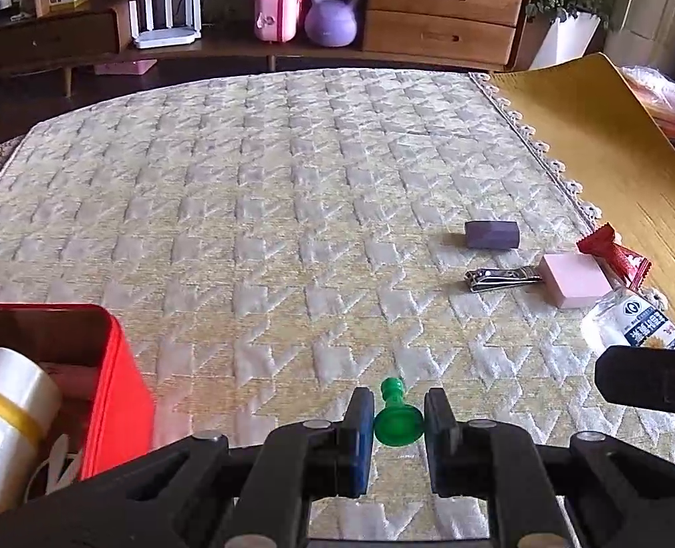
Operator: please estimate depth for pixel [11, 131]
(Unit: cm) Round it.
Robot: 143
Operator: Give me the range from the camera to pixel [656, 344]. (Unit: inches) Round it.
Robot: 6
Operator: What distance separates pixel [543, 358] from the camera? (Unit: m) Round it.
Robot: 0.27
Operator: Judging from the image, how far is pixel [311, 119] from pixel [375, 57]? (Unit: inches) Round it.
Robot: 47
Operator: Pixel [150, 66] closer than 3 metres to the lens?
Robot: yes
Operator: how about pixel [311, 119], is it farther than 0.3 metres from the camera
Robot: yes
